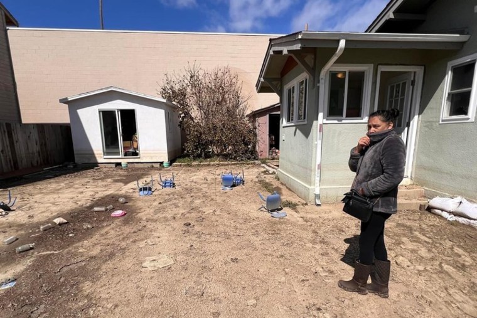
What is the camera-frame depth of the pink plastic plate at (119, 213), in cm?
430.1
